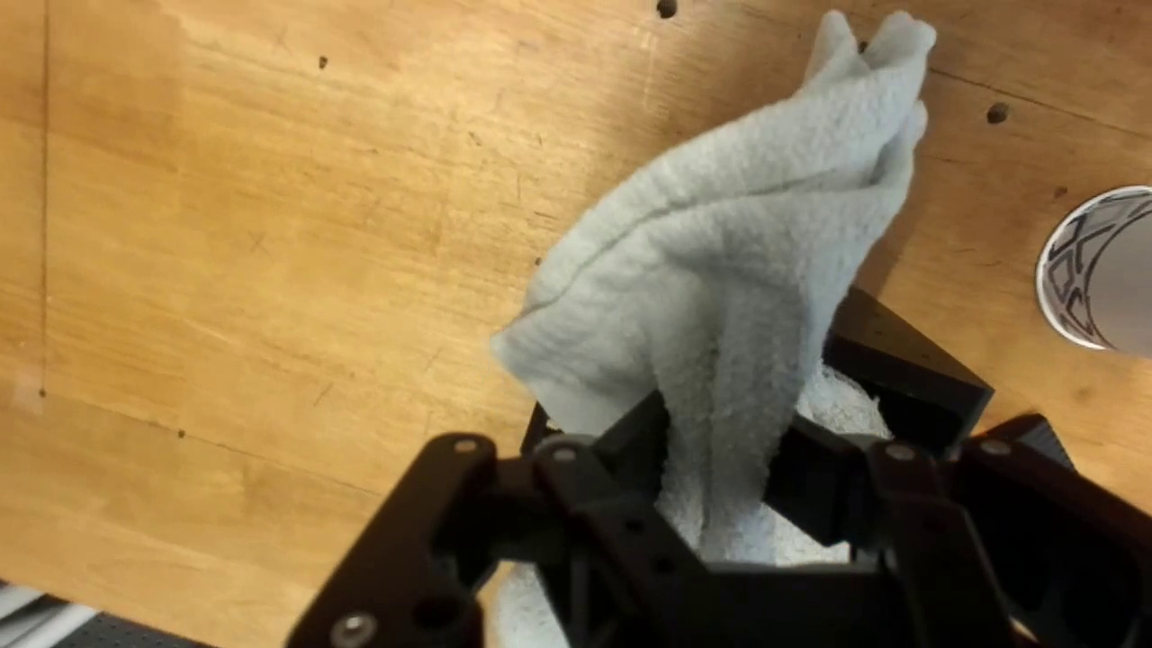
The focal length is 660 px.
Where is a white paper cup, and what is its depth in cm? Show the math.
Location: (1093, 268)
Opposite edges: (1093, 198), (1093, 348)
Size in pixels = 348 - 198 = 150 px
True size ≈ 7.0 cm
Depth = focal length · true size / size in pixels = 660 · 7.0 / 150 = 30.8 cm
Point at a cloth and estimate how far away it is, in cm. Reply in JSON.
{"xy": [689, 284], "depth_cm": 14.9}
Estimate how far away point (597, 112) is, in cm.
31.9
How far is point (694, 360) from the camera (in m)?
0.150
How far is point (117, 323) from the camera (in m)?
0.378
